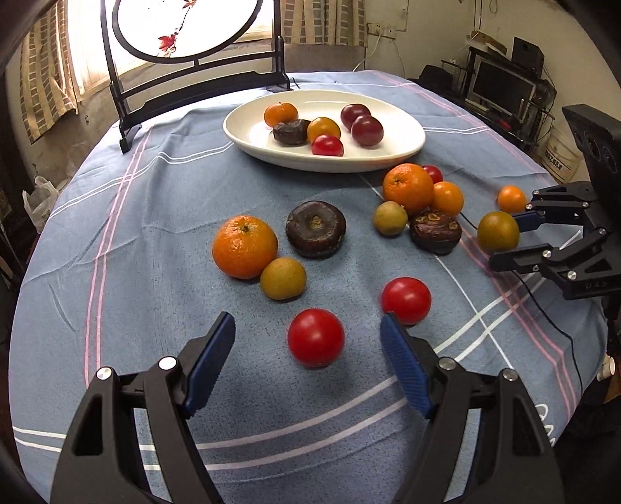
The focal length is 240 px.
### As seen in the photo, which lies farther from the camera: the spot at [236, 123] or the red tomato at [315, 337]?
the spot at [236, 123]

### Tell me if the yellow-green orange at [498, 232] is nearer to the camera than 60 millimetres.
no

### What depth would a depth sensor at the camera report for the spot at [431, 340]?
124 millimetres

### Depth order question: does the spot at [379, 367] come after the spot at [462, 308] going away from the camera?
no

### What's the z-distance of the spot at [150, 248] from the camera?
164 millimetres

